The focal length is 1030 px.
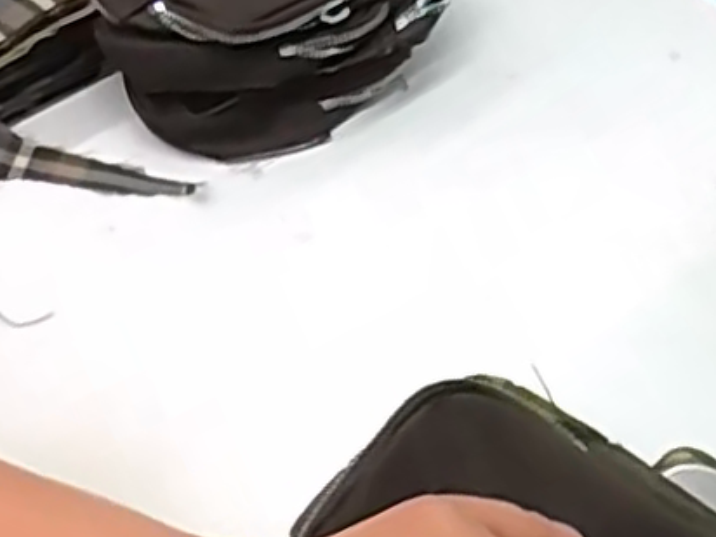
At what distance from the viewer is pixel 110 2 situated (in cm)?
44.1

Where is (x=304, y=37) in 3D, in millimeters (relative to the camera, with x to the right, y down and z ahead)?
(-23, -100, 441)

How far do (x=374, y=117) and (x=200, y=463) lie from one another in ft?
0.581

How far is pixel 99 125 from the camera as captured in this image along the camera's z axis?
44.1cm

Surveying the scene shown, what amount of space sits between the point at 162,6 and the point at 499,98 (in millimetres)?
164

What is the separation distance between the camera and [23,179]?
0.416m

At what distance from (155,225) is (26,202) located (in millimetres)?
54

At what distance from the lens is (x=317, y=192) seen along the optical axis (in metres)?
0.437

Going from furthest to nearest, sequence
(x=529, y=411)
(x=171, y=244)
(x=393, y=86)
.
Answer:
(x=393, y=86) → (x=171, y=244) → (x=529, y=411)

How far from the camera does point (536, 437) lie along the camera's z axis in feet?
1.177

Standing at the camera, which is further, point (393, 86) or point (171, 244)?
point (393, 86)

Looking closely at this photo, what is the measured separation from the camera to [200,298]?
15.86 inches

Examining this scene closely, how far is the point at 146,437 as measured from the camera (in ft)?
1.242

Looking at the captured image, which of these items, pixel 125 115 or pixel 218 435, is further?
pixel 125 115

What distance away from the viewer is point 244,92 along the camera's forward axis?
1.426 ft

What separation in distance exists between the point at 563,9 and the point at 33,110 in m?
0.272

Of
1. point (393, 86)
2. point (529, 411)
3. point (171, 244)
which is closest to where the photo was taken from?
point (529, 411)

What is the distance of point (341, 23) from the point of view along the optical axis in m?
0.445

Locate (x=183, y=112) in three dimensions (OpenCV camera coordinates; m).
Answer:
(-0.074, -0.066, 0.429)

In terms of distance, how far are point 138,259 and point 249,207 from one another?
0.052 meters

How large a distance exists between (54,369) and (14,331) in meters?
0.021

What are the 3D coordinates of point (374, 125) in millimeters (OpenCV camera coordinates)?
(7, -64, 464)
